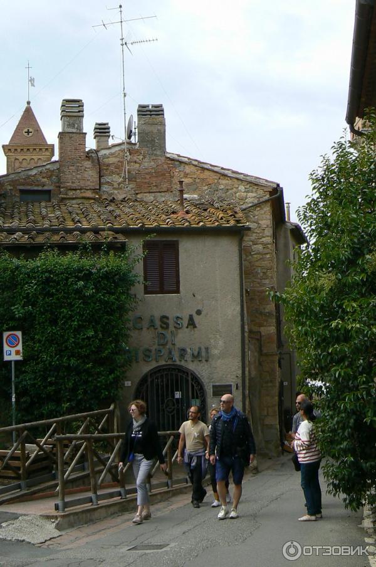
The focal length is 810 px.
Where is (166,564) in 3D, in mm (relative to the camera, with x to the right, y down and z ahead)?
(-215, 2796, 8016)

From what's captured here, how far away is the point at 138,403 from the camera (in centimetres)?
1155

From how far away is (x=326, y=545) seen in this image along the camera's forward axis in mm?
8562

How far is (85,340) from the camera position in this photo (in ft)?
57.4

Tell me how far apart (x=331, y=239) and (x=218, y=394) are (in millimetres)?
10438

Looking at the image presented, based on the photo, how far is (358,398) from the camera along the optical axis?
9.00 m

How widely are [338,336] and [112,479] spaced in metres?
5.80

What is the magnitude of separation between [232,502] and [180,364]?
24.9ft

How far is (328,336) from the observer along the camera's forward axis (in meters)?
9.27

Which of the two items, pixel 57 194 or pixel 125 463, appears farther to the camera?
pixel 57 194

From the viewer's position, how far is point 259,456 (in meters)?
21.1

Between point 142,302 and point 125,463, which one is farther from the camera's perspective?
point 142,302

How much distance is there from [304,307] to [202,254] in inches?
407

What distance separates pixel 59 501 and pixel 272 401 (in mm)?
12188

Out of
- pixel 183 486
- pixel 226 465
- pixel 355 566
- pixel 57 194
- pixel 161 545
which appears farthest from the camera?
pixel 57 194

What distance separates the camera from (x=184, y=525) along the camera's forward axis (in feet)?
34.9

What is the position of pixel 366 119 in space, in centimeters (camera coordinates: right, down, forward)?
(228, -209, 1030)

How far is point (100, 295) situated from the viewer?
17.6 metres

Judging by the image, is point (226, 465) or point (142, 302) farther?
point (142, 302)

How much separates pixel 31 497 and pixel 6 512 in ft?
4.92

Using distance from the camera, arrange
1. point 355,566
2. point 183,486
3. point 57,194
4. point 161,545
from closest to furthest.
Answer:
point 355,566
point 161,545
point 183,486
point 57,194

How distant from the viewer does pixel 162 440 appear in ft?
61.1

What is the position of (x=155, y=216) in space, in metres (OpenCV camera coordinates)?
(-0.82, -1.70, 20.47)
